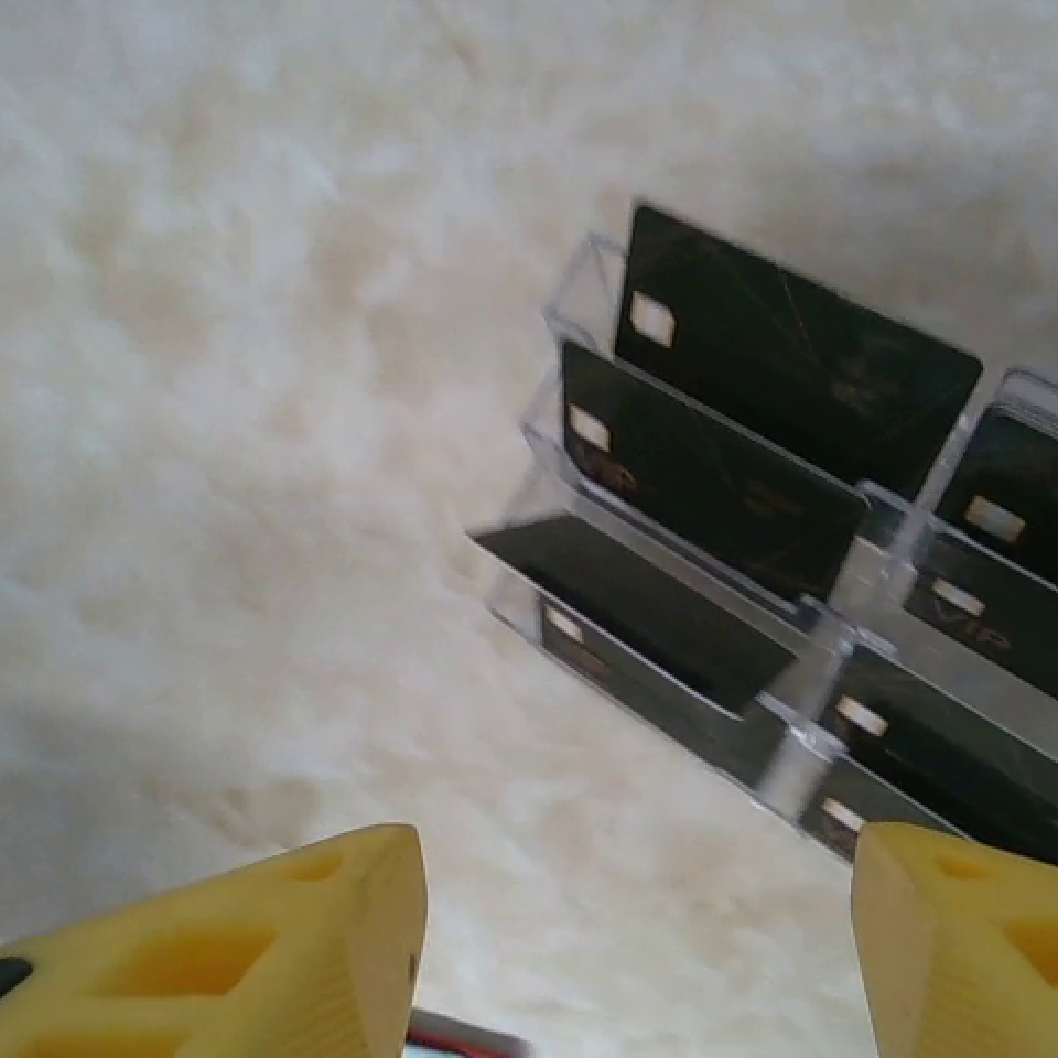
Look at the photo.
Estimate the physical length of the black card at <816, 373> from the picture.
A. 8 cm B. 15 cm
=> A.
Estimate how far from the lens the black card at <816, 373> is.
A. 19 cm B. 37 cm
=> A.
